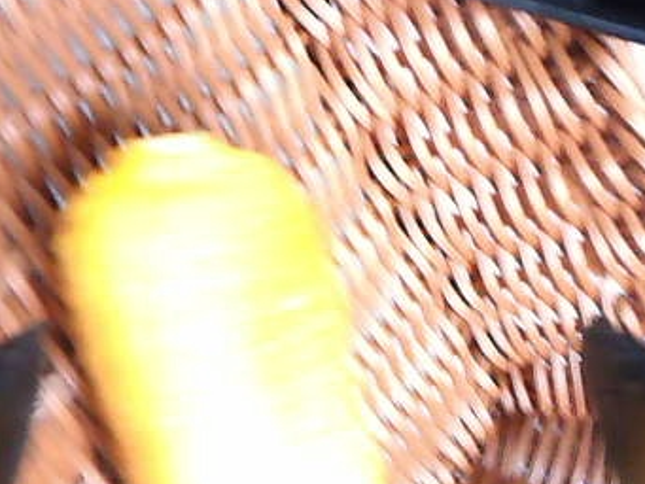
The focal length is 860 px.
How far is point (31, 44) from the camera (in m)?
0.188
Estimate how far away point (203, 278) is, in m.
0.177
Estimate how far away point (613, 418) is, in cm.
11.9
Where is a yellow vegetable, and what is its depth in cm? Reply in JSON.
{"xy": [207, 295], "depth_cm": 17.8}
